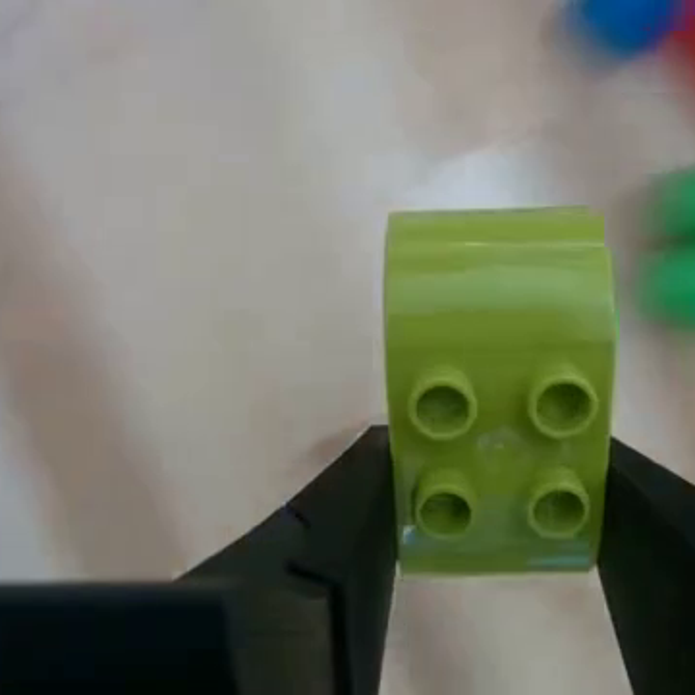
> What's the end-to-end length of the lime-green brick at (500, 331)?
Roughly 5.3 cm.
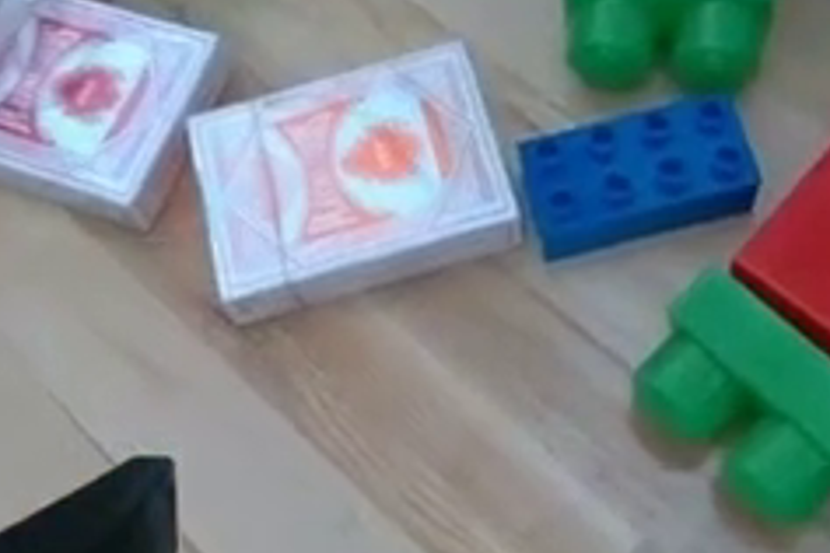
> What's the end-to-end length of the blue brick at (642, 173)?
Roughly 6.4 cm.
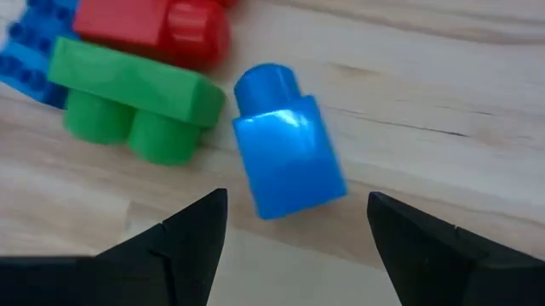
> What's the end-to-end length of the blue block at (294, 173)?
Roughly 5.7 cm.
